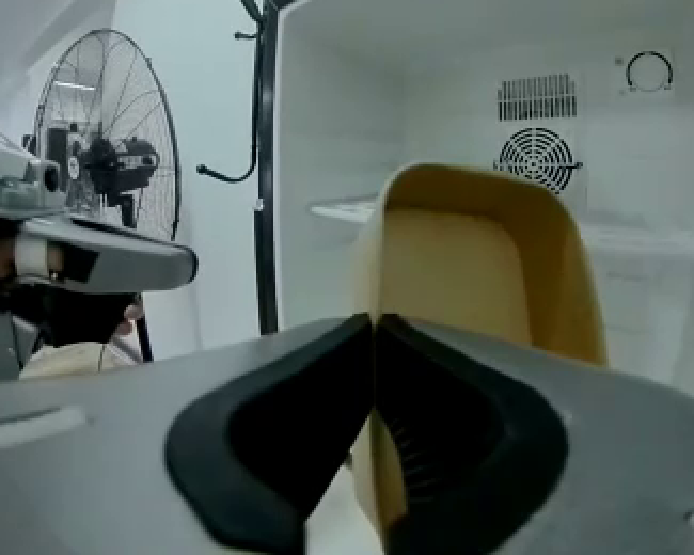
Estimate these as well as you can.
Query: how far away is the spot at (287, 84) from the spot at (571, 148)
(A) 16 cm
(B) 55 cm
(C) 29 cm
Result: C
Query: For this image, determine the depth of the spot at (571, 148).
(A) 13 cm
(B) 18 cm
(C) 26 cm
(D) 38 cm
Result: C
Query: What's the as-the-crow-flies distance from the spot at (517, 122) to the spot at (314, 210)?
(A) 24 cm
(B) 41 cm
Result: A
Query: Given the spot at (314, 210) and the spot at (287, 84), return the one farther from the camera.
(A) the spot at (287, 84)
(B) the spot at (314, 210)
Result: B
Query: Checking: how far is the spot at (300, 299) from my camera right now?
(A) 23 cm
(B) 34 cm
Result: B
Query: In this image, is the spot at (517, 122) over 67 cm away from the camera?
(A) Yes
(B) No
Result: B
